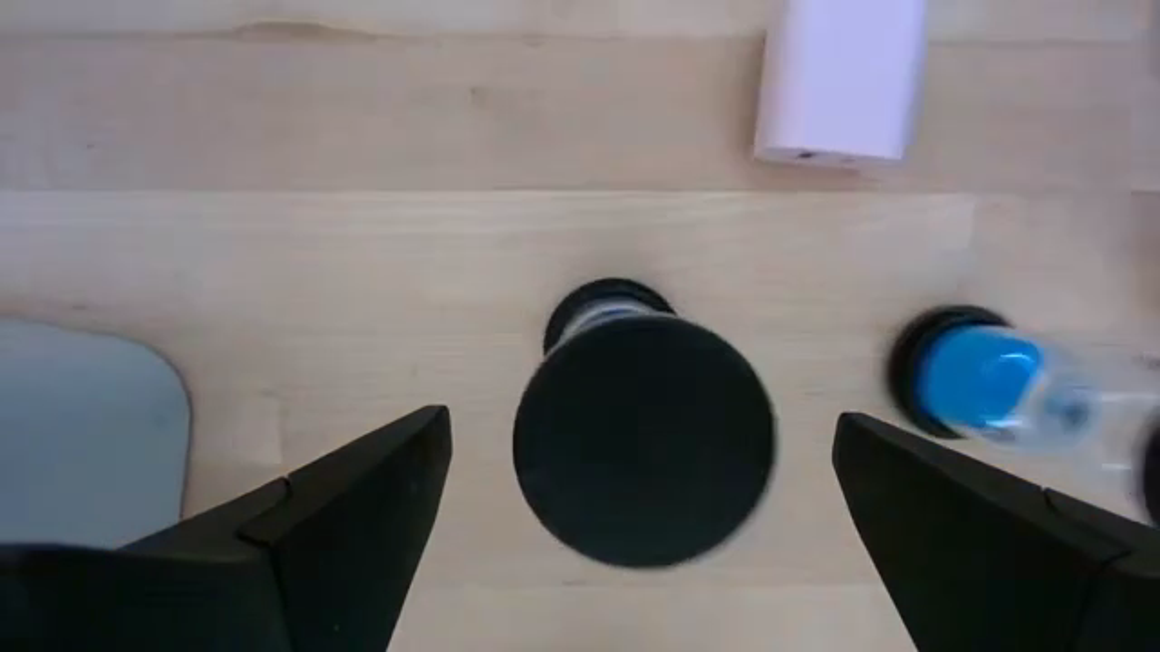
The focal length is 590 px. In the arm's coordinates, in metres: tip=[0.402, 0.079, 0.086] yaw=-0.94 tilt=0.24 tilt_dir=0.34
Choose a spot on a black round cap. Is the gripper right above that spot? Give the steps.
Black round cap: at (642, 451)
Spot straight below the gripper: (639, 434)
Gap right in the picture ≈ -0.001 m
Gap up in the picture ≈ 0.001 m
Picture right, in the arm's axes = (cos(yaw), sin(yaw)) = (cos(-0.94), sin(-0.94)) = (0.590, -0.808)
Picture up, in the arm's axes = (-sin(yaw), cos(yaw)) = (0.808, 0.590)
Move = gap right * picture right + gap up * picture up = -0.001 * (0.590, -0.808) + 0.001 * (0.808, 0.590) = (0.000, 0.001) m
Target = tip + move = (0.402, 0.079) + (0.000, 0.001) = (0.402, 0.080) m
Distance to move = sqrt(0.000^2 + 0.001^2) = 0.001 m
Lined up (within 0.02 m)? 0.001 < 0.02, so yes
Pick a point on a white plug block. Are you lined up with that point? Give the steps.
White plug block: at (847, 44)
Spot straight below the gripper: (639, 434)
Gap right in the picture ≈ 0.068 m
Gap up in the picture ≈ 0.091 m
Picture right, in the arm's axes = (cos(yaw), sin(yaw)) = (cos(-0.94), sin(-0.94)) = (0.590, -0.808)
Picture up, in the arm's axes = (-sin(yaw), cos(yaw)) = (0.808, 0.590)
Move = gap right * picture right + gap up * picture up = 0.068 * (0.590, -0.808) + 0.091 * (0.808, 0.590) = (0.114, -0.001) m
Target = tip + move = (0.402, 0.079) + (0.114, -0.001) = (0.516, 0.078) m
Distance to move = sqrt(0.114^2 + (-0.001)^2) = 0.114 m
Lined up (within 0.02 m)? 0.114 >= 0.02, so no
